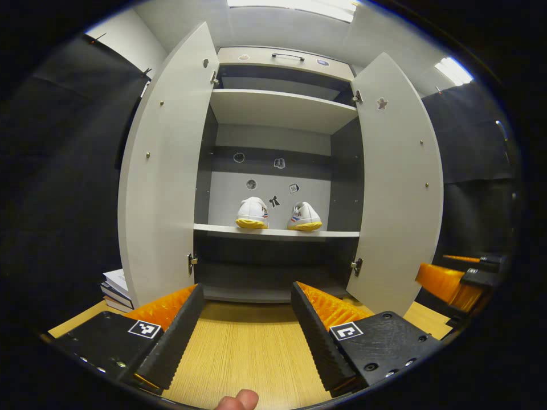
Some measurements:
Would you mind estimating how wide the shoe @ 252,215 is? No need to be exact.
The shoe @ 252,215 has a width of 7 centimeters.

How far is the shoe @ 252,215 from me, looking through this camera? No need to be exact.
The shoe @ 252,215 appears at a camera distance of 39 centimeters.

